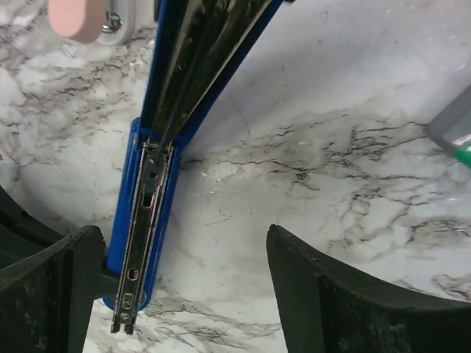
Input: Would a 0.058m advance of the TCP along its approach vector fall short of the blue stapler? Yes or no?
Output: No.
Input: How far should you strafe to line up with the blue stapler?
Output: Right by 0.010m.
